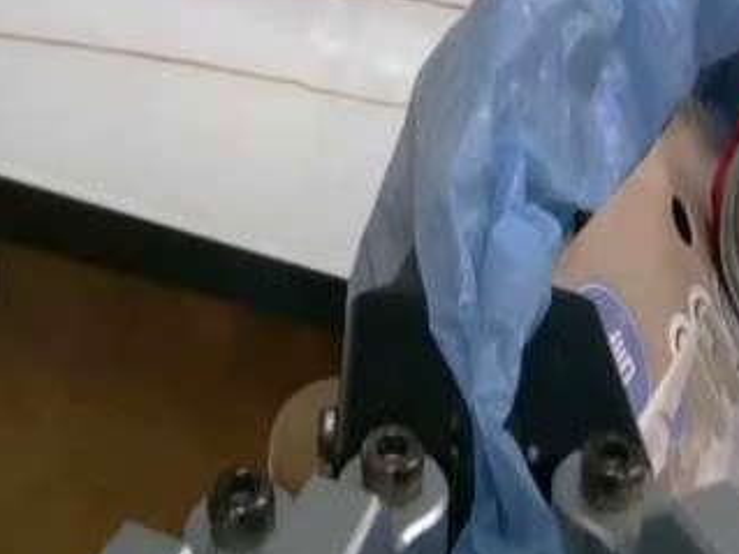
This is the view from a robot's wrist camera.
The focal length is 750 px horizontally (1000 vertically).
| the blue bag @ (x=589, y=107) distance to camera (cm) | 13 |
| point-to-point distance the blue bag @ (x=589, y=107)–the spot at (x=31, y=151) (cm) | 26 |
| camera distance difference the spot at (x=19, y=355) vs the spot at (x=318, y=246) (cm) | 78 |
